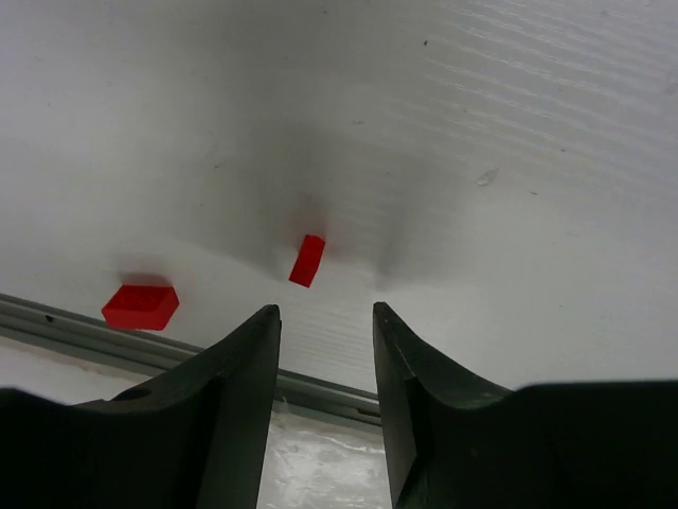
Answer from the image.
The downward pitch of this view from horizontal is 54 deg.
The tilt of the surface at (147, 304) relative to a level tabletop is 85 deg.
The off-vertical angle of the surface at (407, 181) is 90 deg.
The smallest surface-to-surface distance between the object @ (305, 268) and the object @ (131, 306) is 57 mm.
